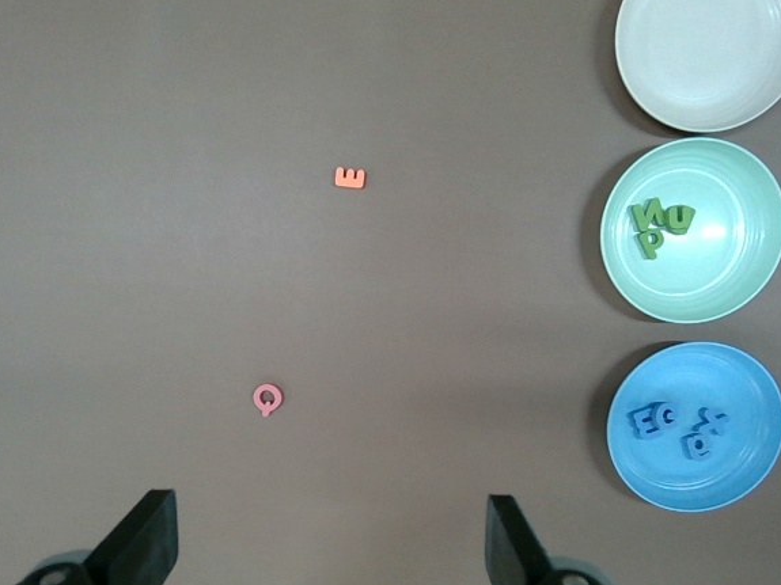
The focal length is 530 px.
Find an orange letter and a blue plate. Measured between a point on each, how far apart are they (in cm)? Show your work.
Orange letter: at (351, 178), depth ≈ 58.8 cm
Blue plate: at (689, 485), depth ≈ 61.2 cm
Difference across the image ≈ 53.0 cm
Depth difference = 61.2 - 58.8 = 2.4 cm
Straight-line distance = √(difference across the image² + depth difference²) = √(53.0² + 2.4²) = 53.1 cm
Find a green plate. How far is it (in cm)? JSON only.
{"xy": [734, 276], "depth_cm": 58.1}
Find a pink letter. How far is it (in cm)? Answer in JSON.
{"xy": [268, 399], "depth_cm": 62.2}
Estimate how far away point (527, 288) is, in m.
0.601
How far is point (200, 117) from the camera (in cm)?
59.0
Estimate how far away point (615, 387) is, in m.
0.610
